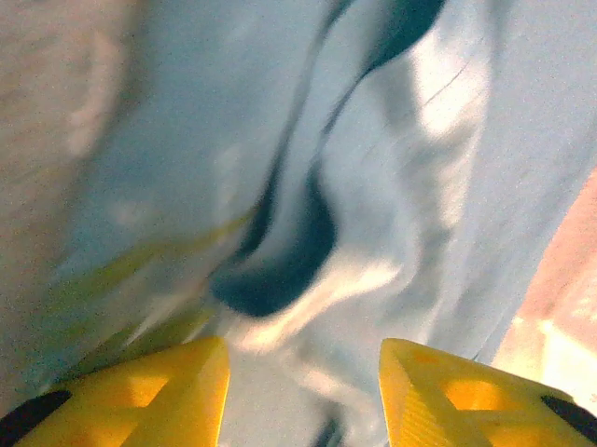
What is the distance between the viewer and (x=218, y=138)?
8.0cm

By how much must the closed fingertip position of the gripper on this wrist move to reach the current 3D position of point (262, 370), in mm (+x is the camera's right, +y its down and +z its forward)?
(-13, 12, 21)

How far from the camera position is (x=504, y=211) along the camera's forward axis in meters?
0.176

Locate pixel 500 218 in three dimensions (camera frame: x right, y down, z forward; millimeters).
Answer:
(98, -2, 176)

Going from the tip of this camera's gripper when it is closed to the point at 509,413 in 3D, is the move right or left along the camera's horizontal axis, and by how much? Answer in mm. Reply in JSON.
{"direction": "right", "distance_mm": 33}

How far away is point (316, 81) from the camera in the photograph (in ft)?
0.296

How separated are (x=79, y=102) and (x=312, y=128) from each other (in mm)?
53

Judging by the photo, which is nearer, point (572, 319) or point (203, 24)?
point (203, 24)

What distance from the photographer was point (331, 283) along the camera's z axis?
11.0 cm

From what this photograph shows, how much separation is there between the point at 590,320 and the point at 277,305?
0.306 m

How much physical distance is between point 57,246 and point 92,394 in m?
0.028

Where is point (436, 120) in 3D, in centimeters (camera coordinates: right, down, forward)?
(4.4, -3.3, 11.6)

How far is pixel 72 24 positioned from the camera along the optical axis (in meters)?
0.058

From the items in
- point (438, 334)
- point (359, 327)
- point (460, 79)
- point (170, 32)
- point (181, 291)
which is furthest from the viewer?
point (438, 334)

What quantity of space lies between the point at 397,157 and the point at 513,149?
3.09 inches

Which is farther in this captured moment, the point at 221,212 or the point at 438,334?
the point at 438,334

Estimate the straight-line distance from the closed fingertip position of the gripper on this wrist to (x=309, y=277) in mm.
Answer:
22

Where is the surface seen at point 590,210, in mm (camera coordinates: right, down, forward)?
(228, -9, 281)

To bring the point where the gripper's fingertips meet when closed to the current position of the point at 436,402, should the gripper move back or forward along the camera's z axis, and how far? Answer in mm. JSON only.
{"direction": "back", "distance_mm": 32}

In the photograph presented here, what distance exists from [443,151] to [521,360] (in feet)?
0.909

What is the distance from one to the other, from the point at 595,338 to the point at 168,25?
0.351 meters

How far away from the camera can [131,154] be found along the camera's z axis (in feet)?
0.230

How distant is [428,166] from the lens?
126mm

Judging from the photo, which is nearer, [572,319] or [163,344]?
[163,344]

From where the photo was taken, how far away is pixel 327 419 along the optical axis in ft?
0.487

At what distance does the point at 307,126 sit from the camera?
0.306 feet

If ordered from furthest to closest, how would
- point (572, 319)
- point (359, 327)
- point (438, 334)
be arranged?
point (572, 319), point (438, 334), point (359, 327)
